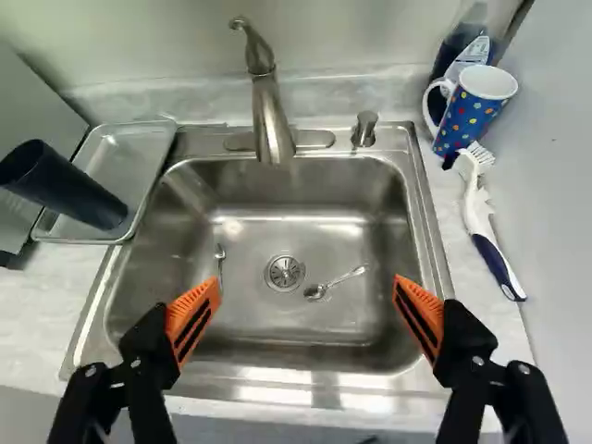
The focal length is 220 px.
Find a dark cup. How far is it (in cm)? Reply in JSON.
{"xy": [58, 190], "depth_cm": 33.9}
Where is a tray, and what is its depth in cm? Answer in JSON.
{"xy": [122, 156], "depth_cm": 54.2}
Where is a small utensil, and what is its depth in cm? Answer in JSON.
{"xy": [315, 291], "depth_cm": 57.8}
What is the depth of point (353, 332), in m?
0.519
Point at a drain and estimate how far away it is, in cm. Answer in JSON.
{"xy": [284, 273], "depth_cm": 61.0}
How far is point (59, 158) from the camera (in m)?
0.337
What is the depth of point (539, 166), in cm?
31.0
